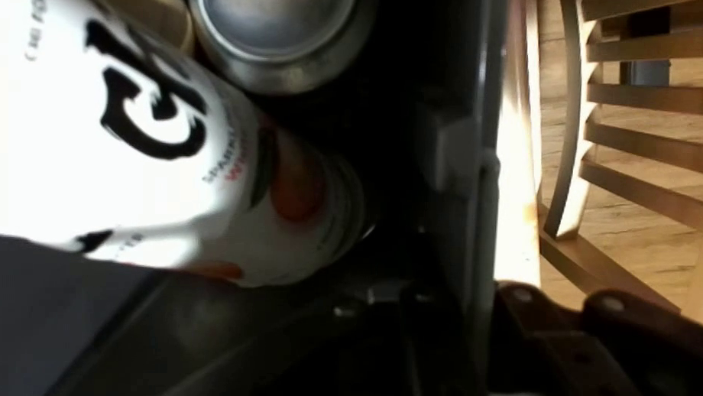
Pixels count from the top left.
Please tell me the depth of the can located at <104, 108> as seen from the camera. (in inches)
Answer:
Around 4.3 in.
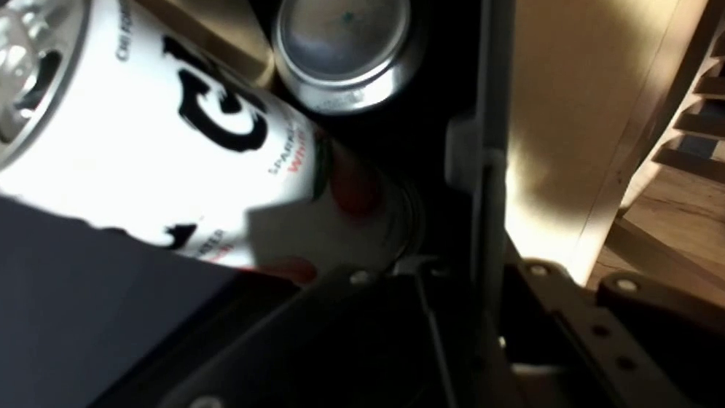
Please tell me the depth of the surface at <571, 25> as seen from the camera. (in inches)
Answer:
Around 17.4 in.
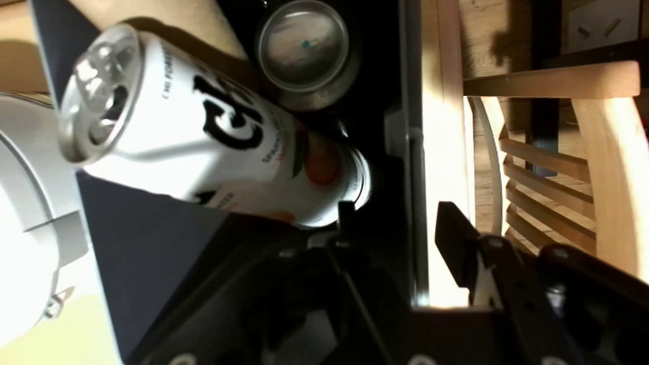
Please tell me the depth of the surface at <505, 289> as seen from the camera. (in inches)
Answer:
Around 3.7 in.
